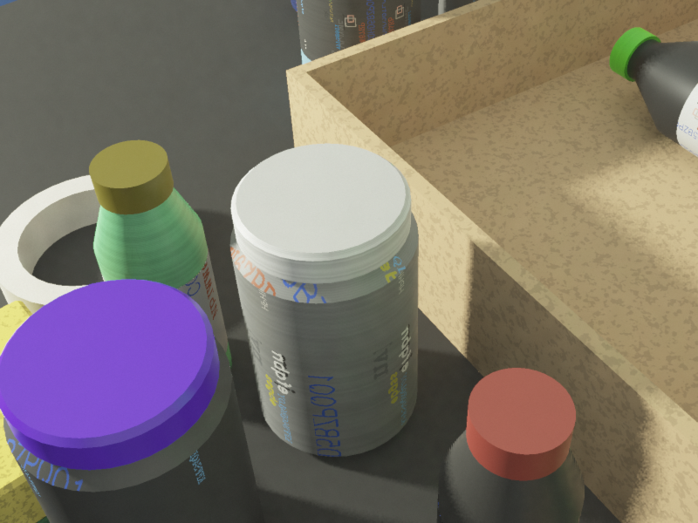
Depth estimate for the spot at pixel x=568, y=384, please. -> Depth: 13.8 inches.
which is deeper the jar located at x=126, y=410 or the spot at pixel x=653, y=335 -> That's the spot at pixel x=653, y=335.
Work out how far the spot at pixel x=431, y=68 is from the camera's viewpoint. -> It's roughly 20.5 inches from the lens.
